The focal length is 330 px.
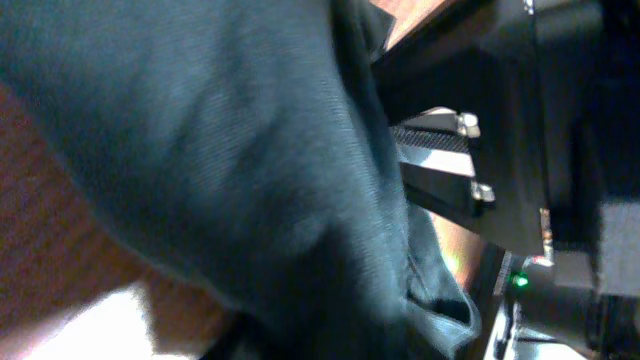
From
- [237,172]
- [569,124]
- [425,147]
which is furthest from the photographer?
[425,147]

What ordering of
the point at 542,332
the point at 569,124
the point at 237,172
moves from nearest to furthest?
the point at 569,124
the point at 237,172
the point at 542,332

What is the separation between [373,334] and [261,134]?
5.5 centimetres

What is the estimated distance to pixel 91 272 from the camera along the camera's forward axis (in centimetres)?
9.6

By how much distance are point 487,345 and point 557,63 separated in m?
0.288

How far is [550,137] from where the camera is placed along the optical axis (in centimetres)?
6.4

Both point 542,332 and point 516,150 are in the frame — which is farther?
point 542,332

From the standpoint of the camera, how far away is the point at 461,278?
0.941 ft

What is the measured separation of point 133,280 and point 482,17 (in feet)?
0.394

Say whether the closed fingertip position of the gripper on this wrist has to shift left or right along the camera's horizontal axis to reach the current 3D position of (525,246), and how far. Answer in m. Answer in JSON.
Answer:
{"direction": "right", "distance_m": 0.056}

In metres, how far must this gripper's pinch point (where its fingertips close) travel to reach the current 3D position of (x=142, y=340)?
0.063

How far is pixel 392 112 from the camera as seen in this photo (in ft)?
0.297

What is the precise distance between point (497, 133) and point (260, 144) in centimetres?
5.6

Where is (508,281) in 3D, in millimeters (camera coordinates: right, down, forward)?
(171, 93, 297)

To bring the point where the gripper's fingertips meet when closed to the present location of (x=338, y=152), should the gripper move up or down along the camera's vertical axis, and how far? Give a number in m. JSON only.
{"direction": "up", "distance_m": 0.041}

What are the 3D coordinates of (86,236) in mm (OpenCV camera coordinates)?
(-69, 16, 94)

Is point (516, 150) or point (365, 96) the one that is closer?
point (516, 150)

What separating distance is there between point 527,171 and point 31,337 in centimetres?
13.3

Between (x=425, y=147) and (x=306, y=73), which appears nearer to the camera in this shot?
(x=306, y=73)

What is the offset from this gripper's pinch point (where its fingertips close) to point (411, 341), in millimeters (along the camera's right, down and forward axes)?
(17, -4, -36)

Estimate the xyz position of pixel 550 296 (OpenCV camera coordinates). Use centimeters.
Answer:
(19.5, 9.9, 27.5)

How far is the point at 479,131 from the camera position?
7.4cm

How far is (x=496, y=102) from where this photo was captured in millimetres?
66

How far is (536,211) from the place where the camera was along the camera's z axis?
0.254 ft

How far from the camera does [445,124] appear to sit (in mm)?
117

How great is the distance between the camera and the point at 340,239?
0.083 metres
